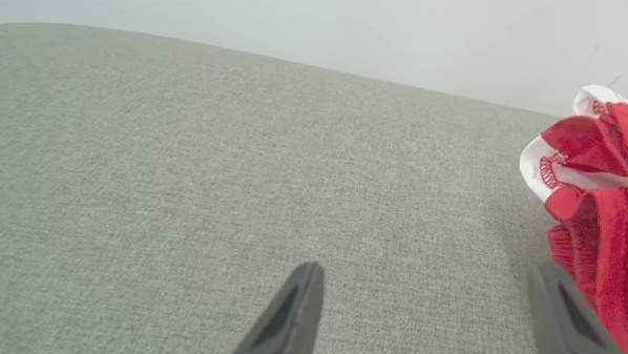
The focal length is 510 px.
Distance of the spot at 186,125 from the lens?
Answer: 31.1 centimetres.
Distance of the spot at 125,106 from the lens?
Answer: 32.8 centimetres.
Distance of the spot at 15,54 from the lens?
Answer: 39.5 centimetres.
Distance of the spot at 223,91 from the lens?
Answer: 35.8 centimetres.
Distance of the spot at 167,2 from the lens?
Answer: 59.4 centimetres.
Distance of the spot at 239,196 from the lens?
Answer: 25.4 centimetres.
